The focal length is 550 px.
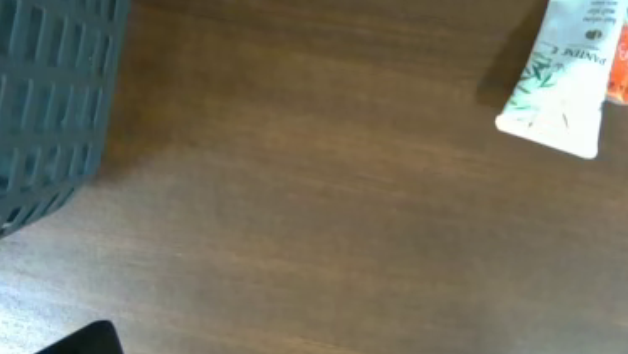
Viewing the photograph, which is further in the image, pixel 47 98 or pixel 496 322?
pixel 496 322

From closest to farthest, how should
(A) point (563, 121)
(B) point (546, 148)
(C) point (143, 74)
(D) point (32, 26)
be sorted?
(D) point (32, 26) < (A) point (563, 121) < (B) point (546, 148) < (C) point (143, 74)

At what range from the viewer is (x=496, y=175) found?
409 millimetres

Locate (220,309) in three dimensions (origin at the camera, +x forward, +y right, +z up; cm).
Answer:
(44.3, -7.0, -10.3)

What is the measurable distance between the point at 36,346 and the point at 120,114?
0.192 m

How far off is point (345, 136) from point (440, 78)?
86mm

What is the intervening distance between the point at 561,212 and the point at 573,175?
0.100 feet

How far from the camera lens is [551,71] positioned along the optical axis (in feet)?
1.191

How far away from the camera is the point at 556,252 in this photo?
409mm

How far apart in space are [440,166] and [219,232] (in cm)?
17.8

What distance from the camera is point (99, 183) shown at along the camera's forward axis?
44.5 cm

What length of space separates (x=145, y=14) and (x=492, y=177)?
292mm

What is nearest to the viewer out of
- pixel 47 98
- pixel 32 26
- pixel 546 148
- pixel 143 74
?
pixel 32 26

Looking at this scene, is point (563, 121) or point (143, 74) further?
point (143, 74)

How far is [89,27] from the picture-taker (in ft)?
1.187

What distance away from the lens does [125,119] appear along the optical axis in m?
0.438

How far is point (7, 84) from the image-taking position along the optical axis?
0.285 meters

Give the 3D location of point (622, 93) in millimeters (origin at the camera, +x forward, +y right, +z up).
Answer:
(369, 226, 61)

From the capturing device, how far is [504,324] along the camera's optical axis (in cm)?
41.9

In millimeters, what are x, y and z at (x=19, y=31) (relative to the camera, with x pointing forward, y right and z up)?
(283, -140, 71)

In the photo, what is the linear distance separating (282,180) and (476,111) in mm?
158

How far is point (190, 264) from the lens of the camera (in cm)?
44.2

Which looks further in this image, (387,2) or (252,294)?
(252,294)
